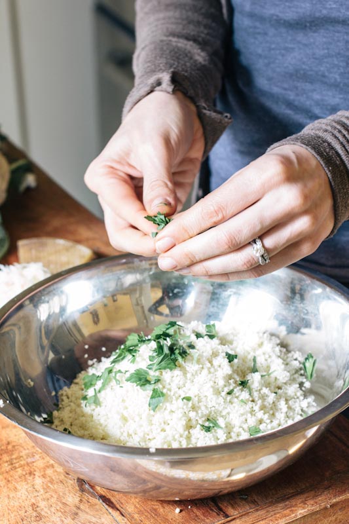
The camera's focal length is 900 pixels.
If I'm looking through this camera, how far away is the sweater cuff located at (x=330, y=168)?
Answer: 71.3cm
